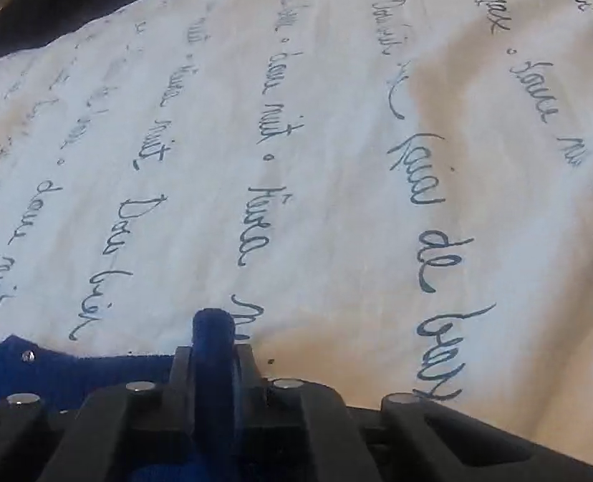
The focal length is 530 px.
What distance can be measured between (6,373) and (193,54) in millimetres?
256

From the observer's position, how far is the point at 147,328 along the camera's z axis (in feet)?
0.623

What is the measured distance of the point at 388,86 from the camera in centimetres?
25.2

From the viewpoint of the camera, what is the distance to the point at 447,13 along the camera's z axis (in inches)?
11.55

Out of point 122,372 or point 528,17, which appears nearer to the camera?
point 122,372

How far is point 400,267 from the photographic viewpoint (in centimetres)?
17.8

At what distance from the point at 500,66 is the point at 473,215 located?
100mm

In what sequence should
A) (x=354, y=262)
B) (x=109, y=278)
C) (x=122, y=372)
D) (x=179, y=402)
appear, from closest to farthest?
(x=179, y=402) → (x=122, y=372) → (x=354, y=262) → (x=109, y=278)

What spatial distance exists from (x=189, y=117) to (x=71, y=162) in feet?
0.252

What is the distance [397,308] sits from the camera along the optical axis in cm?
16.7

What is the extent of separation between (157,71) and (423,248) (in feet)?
0.802

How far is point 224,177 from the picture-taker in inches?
9.42

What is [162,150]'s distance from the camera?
0.271m

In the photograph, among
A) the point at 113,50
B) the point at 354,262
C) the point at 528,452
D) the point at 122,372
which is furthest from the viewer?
the point at 113,50

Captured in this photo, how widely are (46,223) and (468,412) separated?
22.1 centimetres

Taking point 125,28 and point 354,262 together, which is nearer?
point 354,262

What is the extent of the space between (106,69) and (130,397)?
1.161ft

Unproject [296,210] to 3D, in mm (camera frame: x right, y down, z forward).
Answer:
(0, -12, 211)

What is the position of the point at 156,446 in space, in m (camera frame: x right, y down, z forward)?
(-0.024, 0.036, 0.087)

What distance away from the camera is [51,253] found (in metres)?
0.237

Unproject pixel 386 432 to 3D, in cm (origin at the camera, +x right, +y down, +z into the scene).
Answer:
(1.6, 3.2, 8.4)

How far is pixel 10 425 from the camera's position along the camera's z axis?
7.1 cm

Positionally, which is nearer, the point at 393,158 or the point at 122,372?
the point at 122,372
